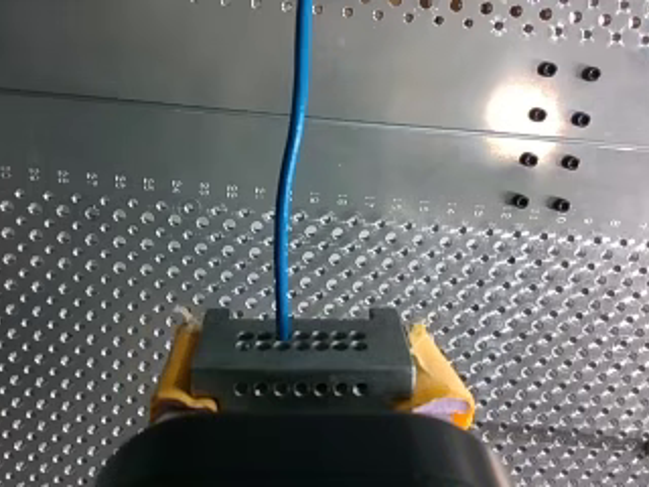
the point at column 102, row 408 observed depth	48 centimetres
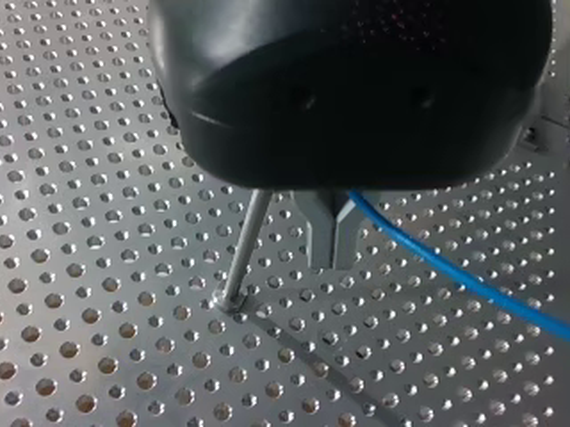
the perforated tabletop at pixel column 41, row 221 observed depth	30 centimetres
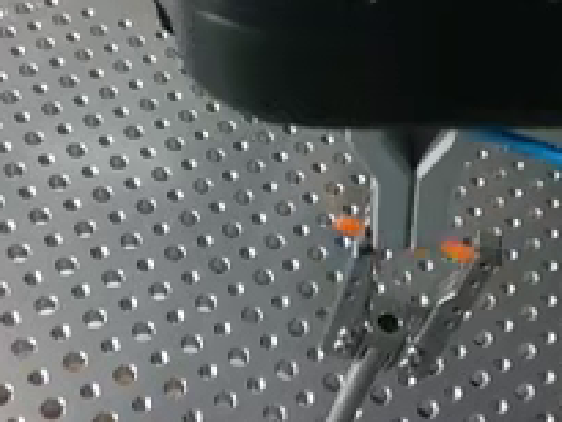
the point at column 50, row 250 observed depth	36 centimetres
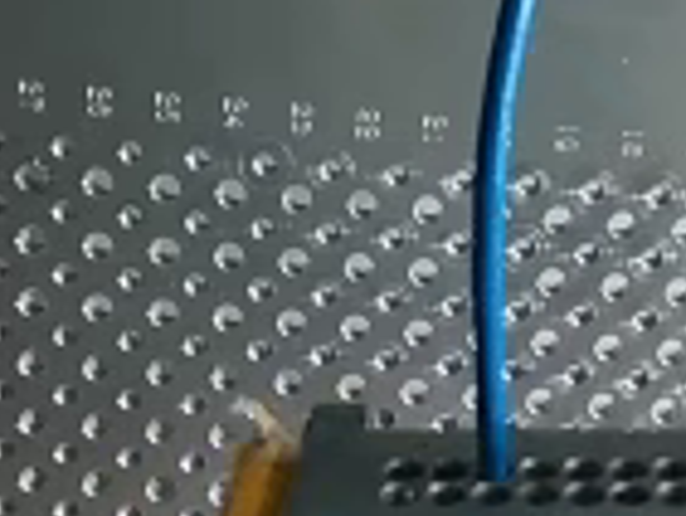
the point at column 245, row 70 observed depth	44 centimetres
